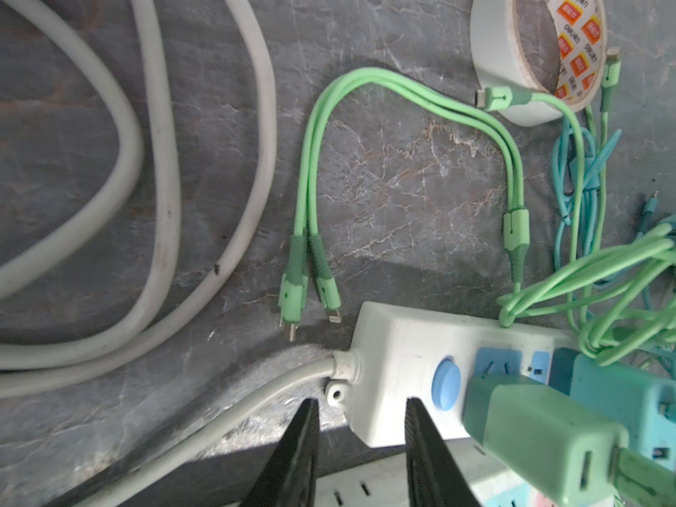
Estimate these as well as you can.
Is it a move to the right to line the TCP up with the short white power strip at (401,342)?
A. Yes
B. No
A
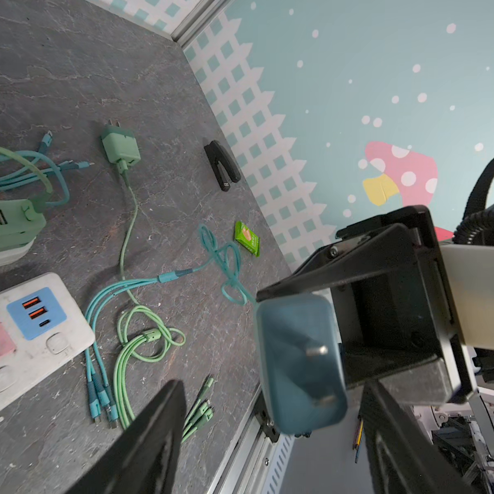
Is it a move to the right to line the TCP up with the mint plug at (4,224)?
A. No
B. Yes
A
